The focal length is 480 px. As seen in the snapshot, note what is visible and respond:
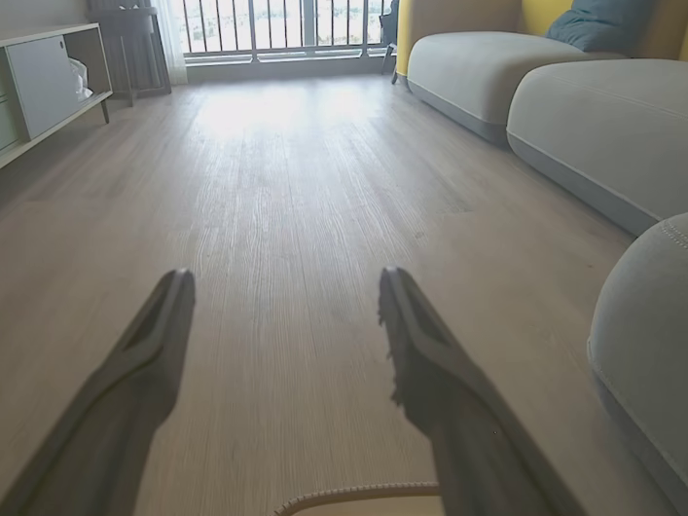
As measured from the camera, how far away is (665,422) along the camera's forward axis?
575mm

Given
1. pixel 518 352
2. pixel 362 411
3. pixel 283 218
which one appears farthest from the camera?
pixel 283 218

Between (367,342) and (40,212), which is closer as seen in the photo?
(367,342)

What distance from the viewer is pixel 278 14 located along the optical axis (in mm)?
3336

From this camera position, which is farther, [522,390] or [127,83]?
[127,83]

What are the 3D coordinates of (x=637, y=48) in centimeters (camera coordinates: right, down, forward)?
(101.5, -72.7, 167.9)

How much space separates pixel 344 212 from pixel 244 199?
33.2 cm

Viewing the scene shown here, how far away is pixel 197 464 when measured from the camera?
2.259 ft

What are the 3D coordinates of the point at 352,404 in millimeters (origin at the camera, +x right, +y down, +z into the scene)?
(12, 234, 789)

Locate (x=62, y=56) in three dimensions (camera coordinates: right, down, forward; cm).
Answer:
(-111.9, -79.9, 175.7)

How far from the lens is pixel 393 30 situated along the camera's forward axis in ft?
9.962

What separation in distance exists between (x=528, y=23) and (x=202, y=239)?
2073 mm

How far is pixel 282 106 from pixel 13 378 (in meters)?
2.080

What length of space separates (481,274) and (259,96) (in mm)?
2155

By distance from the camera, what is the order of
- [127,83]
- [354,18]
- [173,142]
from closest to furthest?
[173,142] → [127,83] → [354,18]

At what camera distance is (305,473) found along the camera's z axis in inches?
26.70

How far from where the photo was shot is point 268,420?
2.486 ft

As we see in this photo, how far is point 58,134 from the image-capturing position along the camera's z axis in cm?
220.2

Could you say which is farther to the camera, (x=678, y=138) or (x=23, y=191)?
(x=23, y=191)

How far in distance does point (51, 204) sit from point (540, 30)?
227.7 cm

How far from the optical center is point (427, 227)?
4.352ft

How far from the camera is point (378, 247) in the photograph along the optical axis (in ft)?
4.034

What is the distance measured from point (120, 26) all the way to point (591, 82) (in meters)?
2.571
